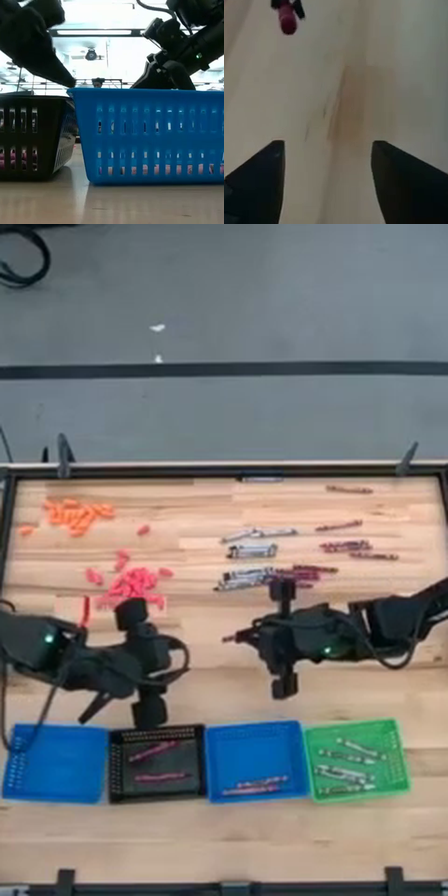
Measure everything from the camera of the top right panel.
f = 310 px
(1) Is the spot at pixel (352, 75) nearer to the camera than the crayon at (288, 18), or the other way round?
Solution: the crayon at (288, 18)
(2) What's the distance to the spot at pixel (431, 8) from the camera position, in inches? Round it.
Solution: ~12 inches
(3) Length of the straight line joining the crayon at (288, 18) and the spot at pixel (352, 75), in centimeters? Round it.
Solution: ~12 centimeters
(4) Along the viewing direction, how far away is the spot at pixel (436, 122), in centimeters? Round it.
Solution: ~24 centimeters
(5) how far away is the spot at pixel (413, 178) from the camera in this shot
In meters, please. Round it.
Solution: ~0.08 meters
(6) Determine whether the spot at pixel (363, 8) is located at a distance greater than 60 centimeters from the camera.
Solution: no
